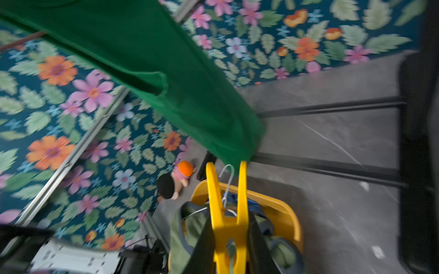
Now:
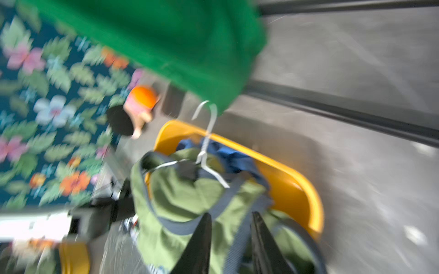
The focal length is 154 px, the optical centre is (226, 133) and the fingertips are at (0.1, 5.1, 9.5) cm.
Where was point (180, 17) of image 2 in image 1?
[215, 119]
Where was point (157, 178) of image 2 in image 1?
[191, 219]
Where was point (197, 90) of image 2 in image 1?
[224, 156]
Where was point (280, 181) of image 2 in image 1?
[280, 223]
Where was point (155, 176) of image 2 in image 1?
[189, 218]
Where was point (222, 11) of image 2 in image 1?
[237, 116]
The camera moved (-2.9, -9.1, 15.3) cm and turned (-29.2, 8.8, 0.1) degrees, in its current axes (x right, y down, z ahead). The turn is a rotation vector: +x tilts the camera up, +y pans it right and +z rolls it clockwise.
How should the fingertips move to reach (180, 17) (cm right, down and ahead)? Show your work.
Match in image 1: (215, 119)
Lens distortion: small, but non-square pixels can throw off triangulation
Estimated depth ~ 16.1 cm
Right of the camera ~ -4.8 cm
Down from the camera ~ -11.4 cm
Offset = (right, down, depth) - fingertips = (-4.8, -11.4, 16.1) - (0.1, 5.1, 9.5) = (-4.9, -16.5, 6.6) cm
Between the fingers? no
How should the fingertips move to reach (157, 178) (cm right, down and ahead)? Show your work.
Match in image 1: (191, 219)
Lens distortion: small, but non-square pixels can throw off triangulation
Estimated depth ~ 30.0 cm
Right of the camera ~ -13.5 cm
Down from the camera ~ 8.3 cm
Offset = (right, down, depth) - fingertips = (-13.5, 8.3, 30.0) - (0.1, 5.1, 9.5) = (-13.6, 3.2, 20.5) cm
Between the fingers? no
